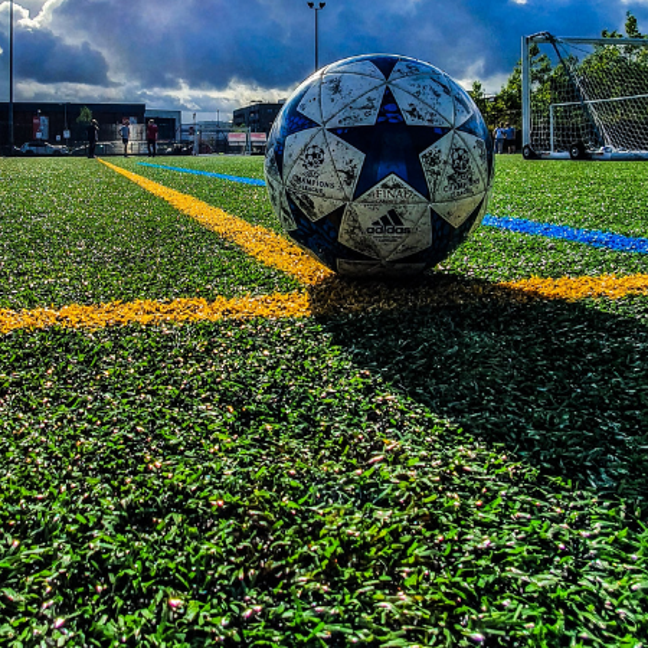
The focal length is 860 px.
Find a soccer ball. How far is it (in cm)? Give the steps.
Location: (379, 164)
Endpoints: (264, 164), (491, 167)
Size in the image = √((491 − 264)² + (167 − 164)²) = 227 px
Real size ≈ 22.0 cm
Depth = focal length × real size ÷ size in the image = 860 × 22.0 ÷ 227 = 83.3 cm
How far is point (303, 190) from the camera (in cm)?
85.2
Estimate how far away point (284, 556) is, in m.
0.56
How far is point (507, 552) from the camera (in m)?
0.56
